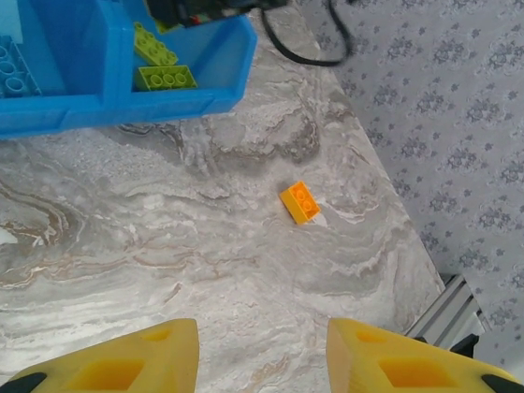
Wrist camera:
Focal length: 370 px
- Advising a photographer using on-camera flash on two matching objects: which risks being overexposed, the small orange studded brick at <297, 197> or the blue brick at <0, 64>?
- the blue brick
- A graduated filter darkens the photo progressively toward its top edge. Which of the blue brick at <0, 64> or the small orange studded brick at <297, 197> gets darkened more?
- the blue brick
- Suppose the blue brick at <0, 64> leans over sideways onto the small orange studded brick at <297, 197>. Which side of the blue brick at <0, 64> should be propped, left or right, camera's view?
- right
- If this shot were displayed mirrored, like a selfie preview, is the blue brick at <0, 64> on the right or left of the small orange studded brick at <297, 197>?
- right
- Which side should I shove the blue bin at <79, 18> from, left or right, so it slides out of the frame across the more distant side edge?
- left
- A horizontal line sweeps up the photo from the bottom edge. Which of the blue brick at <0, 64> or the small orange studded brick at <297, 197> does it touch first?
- the small orange studded brick
